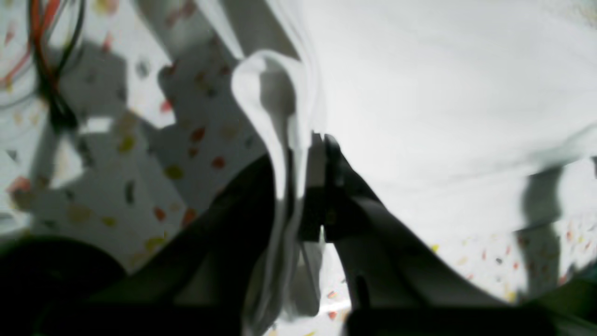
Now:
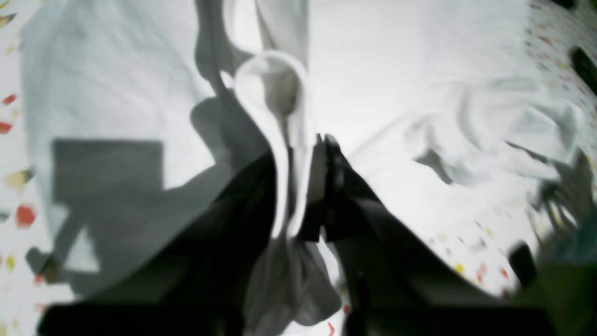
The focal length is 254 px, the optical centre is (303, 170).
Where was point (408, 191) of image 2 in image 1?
[574, 171]
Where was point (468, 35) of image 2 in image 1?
out of view
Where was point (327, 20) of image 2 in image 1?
[564, 14]
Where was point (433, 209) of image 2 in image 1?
[584, 190]
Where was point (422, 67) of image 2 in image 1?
out of view
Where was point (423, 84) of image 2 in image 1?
out of view
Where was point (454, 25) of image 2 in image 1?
out of view
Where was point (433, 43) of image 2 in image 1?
out of view
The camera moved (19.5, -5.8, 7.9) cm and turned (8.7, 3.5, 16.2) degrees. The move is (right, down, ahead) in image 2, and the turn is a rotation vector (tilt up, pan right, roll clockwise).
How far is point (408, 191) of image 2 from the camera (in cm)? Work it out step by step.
In image 1: (574, 171)
Lens distortion: too large to triangulate
Depth ≈ 22.9 cm
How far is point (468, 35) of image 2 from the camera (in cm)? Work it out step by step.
In image 1: out of view, so can't triangulate
Depth ≈ 29.6 cm
